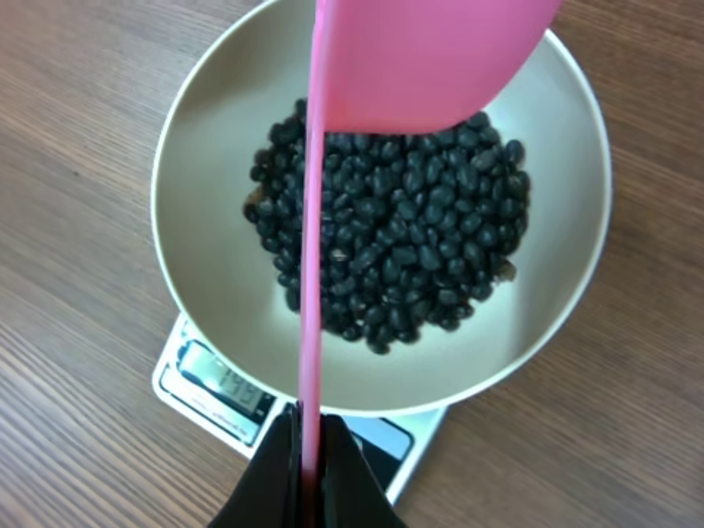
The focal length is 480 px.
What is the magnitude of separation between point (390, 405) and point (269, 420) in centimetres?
11.1

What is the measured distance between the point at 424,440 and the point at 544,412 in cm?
6.7

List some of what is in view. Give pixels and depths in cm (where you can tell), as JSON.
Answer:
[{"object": "scale", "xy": [220, 385], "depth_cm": 26.6}, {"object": "scoop", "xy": [426, 60]}, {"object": "beans", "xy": [396, 220], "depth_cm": 21.2}]

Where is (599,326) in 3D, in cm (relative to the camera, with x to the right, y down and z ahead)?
(12.7, 3.2, 25.7)

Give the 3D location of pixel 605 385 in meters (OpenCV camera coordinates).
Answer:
(0.129, 0.062, 0.254)

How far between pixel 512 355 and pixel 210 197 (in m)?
0.144

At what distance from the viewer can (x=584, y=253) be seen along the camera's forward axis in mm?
166

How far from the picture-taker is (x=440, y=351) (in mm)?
211

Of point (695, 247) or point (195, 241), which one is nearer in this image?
point (195, 241)

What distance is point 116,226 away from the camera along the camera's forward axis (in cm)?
30.2

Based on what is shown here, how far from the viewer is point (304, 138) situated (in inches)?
9.09

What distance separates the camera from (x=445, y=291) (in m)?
0.218

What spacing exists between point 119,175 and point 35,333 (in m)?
0.123

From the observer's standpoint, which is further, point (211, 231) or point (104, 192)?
point (104, 192)

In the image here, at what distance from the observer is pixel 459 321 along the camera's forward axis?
219mm

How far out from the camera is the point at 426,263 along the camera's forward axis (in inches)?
8.29

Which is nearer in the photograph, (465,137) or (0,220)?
(465,137)

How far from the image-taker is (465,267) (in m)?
0.217
